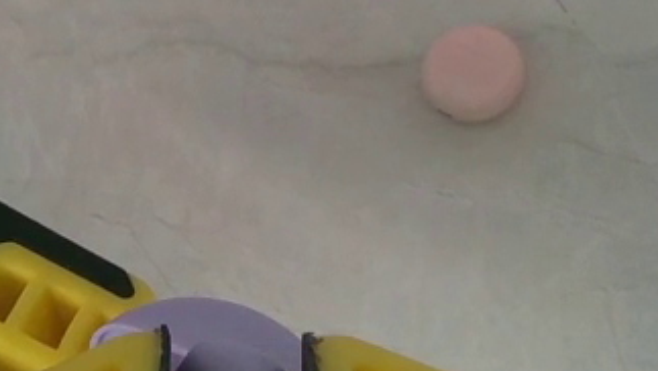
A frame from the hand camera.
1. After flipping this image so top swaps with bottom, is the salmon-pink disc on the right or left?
Right.
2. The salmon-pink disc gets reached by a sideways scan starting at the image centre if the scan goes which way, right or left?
Right.
